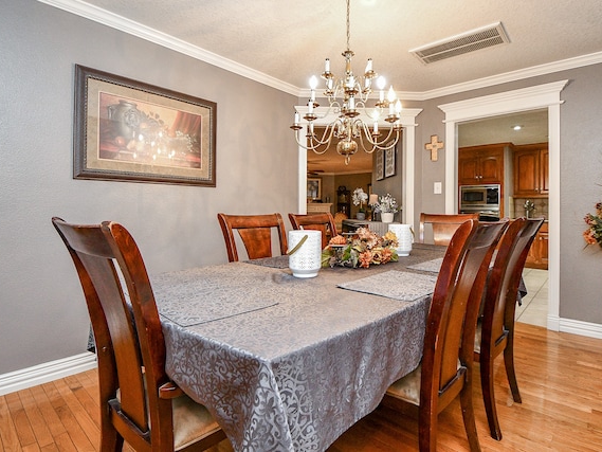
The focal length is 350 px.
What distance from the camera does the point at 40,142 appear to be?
2042 millimetres

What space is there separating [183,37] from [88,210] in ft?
4.78

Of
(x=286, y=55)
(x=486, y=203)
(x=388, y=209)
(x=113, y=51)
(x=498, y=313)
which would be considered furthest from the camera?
(x=486, y=203)

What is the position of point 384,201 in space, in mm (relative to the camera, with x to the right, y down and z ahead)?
(1085, -318, 4655)

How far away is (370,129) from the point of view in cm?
452

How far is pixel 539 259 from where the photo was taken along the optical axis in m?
6.37

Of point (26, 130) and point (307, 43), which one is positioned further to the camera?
point (307, 43)

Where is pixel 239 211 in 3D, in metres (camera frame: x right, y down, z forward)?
(-0.57, -0.14, 3.22)

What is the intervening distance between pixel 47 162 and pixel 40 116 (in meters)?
0.27

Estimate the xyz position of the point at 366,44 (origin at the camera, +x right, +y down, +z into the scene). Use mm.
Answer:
(505, -1405, 2762)

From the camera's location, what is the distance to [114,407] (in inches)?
42.9

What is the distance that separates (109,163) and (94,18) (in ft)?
3.05

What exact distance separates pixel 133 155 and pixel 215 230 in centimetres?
90

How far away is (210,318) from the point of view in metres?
0.91

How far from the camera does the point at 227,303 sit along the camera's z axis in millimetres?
1059

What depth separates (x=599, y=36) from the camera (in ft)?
8.83

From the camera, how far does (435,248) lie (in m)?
2.46

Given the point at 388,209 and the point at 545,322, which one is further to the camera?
the point at 388,209

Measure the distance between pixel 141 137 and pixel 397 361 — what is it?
2.27 meters

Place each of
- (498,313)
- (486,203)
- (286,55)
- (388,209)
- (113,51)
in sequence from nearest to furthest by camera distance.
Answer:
(498,313) → (113,51) → (286,55) → (388,209) → (486,203)

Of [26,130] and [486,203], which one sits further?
[486,203]

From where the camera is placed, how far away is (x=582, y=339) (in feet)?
9.83

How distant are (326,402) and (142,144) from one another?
2298 mm
